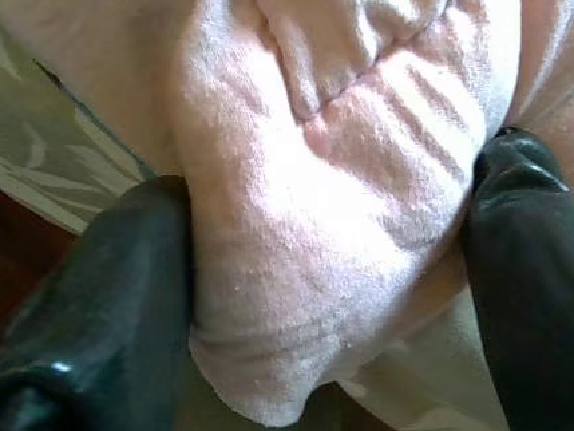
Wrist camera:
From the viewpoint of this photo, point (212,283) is 7.9 centimetres away.
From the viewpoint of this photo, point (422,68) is 7.8 centimetres away.
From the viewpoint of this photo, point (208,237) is 7.8 centimetres away.
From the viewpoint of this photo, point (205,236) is 7.8 centimetres away.
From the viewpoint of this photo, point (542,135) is 8.9 centimetres away.
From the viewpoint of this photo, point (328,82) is 7.9 centimetres away.
